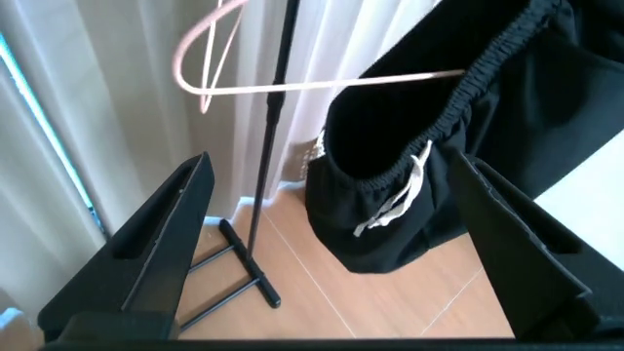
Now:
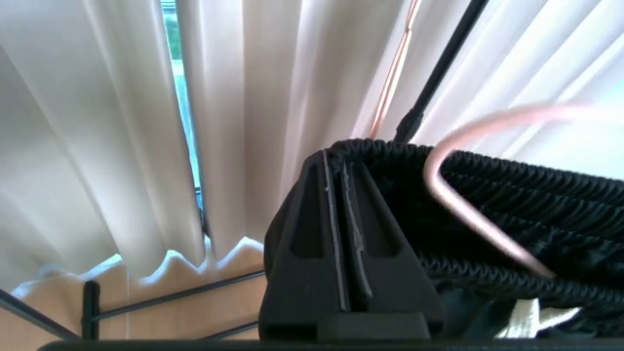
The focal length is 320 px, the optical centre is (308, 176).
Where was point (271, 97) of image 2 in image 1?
[139, 91]
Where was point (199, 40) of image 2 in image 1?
[30, 42]
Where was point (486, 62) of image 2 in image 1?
[339, 25]
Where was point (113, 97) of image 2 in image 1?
out of view
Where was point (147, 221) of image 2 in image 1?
[36, 254]
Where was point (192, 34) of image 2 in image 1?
[18, 37]
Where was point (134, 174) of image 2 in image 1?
out of view
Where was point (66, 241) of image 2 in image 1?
out of view
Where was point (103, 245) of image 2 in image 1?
out of view
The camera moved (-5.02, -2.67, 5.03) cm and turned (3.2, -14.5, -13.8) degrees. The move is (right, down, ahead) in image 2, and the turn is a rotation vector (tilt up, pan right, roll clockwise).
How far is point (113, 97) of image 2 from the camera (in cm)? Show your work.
In image 1: out of view, so can't triangulate
Estimated depth ≈ 60.1 cm
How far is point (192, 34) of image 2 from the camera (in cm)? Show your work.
In image 1: (18, 37)
Lens distortion: small
With the camera's turn undone = (18, 37) rotated by (-3.2, 14.5, 13.8) degrees = (174, 32)
Disparity in x = 174 − 192 = -18 px
Pixels from centre = 174 − 308 = -134 px
Depth = (focal length × move right − pixels from centre × move ahead) ÷ disparity = (320 × (-5.02) − (-134) × 5.03) ÷ (-18) = (-1606.4 − (-674.02)) ÷ (-18) = -932.38 ÷ (-18) = 51.8 cm
